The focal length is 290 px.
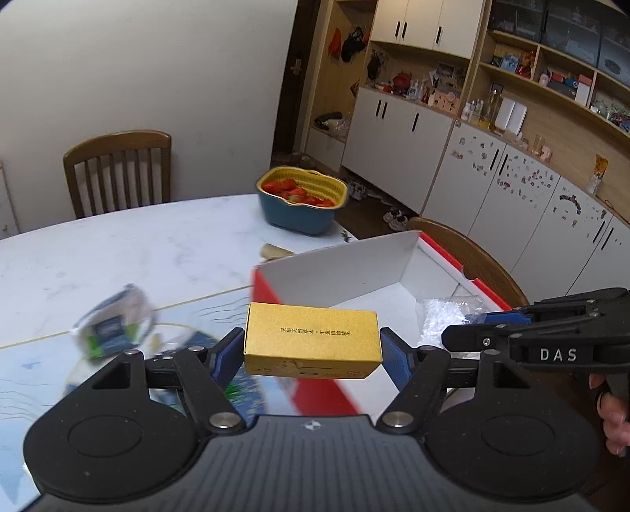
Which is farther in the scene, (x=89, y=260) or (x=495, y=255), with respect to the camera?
(x=495, y=255)

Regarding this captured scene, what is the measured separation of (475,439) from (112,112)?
4.291 feet

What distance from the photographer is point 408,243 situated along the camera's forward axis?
453 mm

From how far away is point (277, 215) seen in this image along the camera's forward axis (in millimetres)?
550

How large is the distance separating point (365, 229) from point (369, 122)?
97.0cm

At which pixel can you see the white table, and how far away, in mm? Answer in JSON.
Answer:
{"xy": [118, 256], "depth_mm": 428}

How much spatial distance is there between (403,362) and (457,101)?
2325 mm

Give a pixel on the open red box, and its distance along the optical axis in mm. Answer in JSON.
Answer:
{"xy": [315, 390], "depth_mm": 245}

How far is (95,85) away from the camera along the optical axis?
73.6 cm

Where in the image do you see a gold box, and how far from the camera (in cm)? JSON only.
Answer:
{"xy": [313, 339], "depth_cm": 13.8}

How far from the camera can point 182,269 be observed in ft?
1.437

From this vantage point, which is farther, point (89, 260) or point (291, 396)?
point (89, 260)

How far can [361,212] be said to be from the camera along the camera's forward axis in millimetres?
2443

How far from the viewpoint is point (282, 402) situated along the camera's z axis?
0.303 metres

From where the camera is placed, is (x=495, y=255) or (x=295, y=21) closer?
(x=495, y=255)

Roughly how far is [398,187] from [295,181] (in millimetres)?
1845

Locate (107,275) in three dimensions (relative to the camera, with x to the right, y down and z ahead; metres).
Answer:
(-0.327, 0.021, 0.390)

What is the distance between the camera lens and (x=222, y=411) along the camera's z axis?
0.206ft

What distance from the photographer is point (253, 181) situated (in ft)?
4.774

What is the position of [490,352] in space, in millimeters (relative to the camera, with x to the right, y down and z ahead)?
(66, 33, 92)
